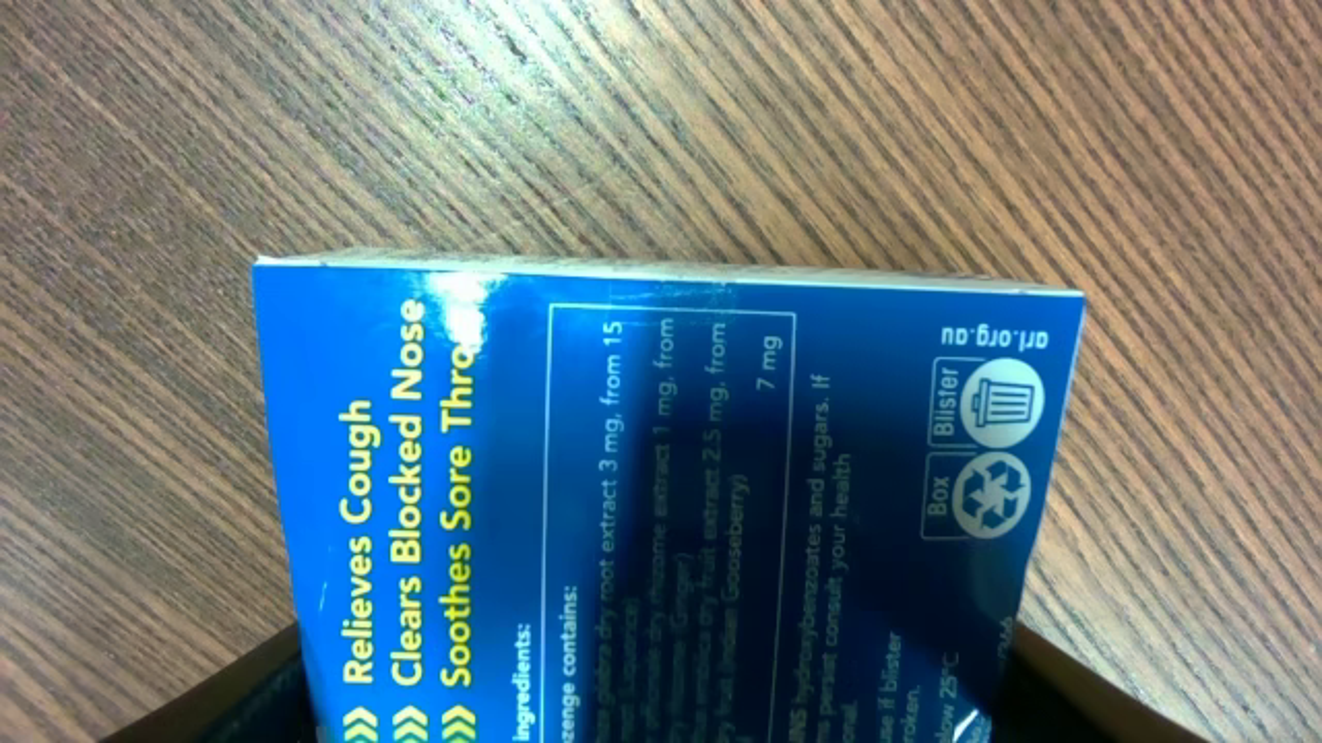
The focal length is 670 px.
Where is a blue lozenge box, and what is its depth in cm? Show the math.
Position in the image: (664, 481)
Endpoints: (279, 495), (1043, 503)
Span in pixels = √((1043 − 279)² + (503 − 495)²) = 764 px
Actual span ≈ 7.6 cm
Distance = focal length × actual span / span in pixels = 670 × 7.6 / 764 = 6.7 cm
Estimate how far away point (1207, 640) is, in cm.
10.7
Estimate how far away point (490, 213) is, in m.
0.093
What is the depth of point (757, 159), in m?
0.092
